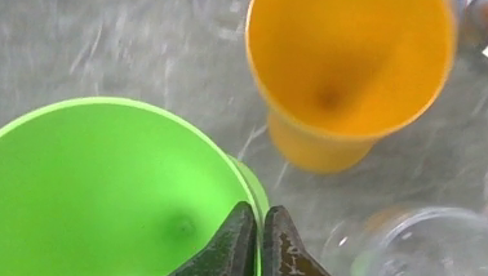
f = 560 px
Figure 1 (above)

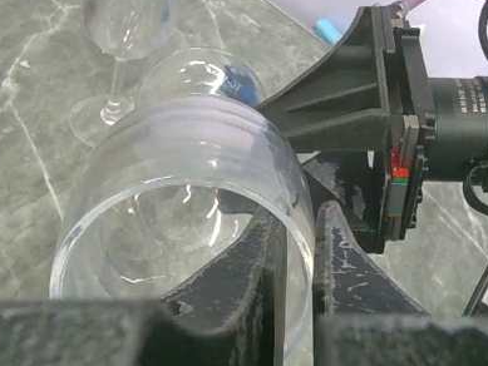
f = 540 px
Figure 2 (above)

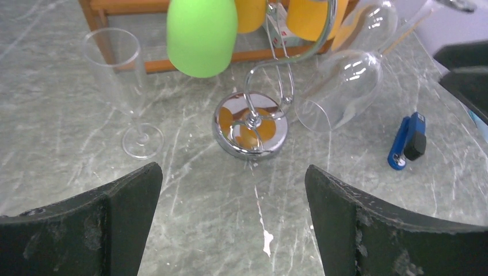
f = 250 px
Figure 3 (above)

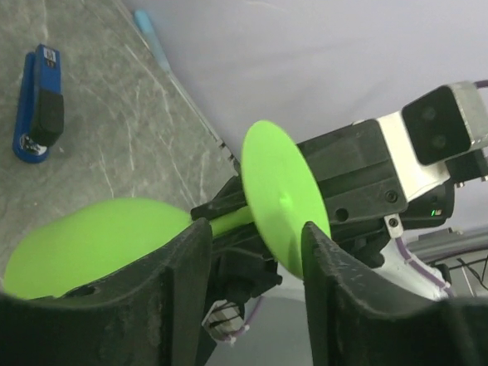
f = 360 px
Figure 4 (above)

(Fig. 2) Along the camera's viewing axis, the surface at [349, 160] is 295 millimetres out.
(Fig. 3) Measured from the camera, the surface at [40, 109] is 418 millimetres away.
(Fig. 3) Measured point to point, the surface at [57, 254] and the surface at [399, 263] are 89 millimetres apart.
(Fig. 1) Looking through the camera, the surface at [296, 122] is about 208 millimetres away.
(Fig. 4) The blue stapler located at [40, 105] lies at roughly 413 millimetres from the camera.
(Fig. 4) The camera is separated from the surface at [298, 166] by 179 millimetres.
